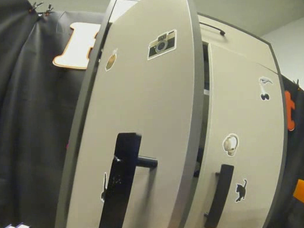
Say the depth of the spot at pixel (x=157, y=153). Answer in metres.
0.161
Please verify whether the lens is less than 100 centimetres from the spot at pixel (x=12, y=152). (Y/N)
Y
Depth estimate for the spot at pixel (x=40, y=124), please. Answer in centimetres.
61.5
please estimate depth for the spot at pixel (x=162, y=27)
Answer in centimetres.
22.3
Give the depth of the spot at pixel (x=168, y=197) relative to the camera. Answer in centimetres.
13.3
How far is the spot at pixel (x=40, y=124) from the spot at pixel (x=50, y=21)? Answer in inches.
24.8
